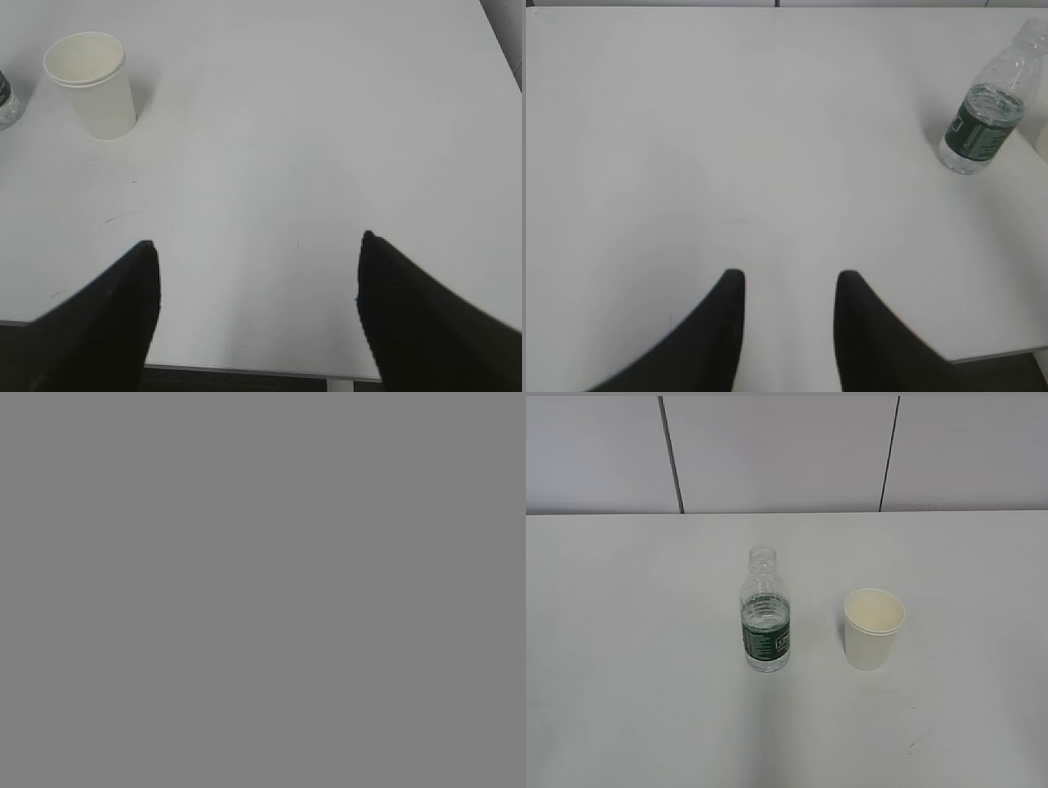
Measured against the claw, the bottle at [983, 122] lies right.
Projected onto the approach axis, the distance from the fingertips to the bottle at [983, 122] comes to 0.301 meters.
